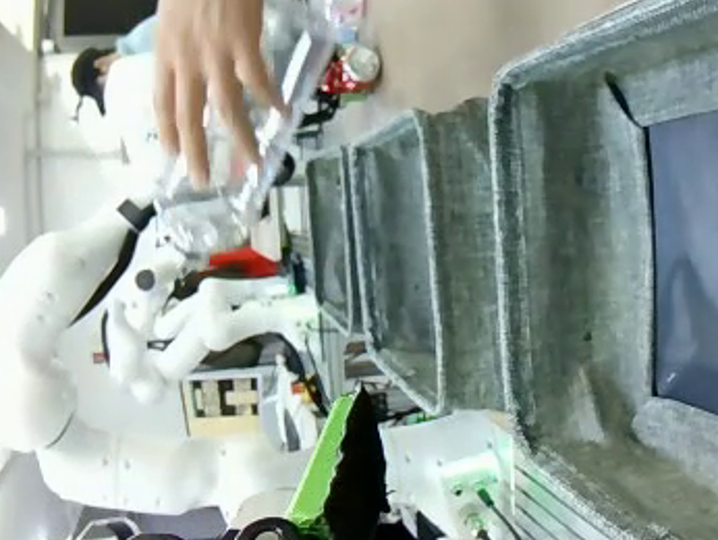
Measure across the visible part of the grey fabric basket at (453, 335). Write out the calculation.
Actual size ≈ 21.8 cm
Opposite edges: (416, 112), (435, 415)
Apparent size = √((435 − 416)² + (415 − 112)²) = 304 px
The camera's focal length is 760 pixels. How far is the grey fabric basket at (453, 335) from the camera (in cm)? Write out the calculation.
Distance from the camera = focal length × actual size / apparent size = 760 × 21.8 / 304 = 54.5 cm
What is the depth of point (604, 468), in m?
0.38
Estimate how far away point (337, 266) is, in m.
1.07
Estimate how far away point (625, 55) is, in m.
0.36
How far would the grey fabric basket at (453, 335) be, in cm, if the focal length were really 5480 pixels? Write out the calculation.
Distance from the camera = focal length × actual size / apparent size = 5480 × 21.8 / 304 = 393.0 cm
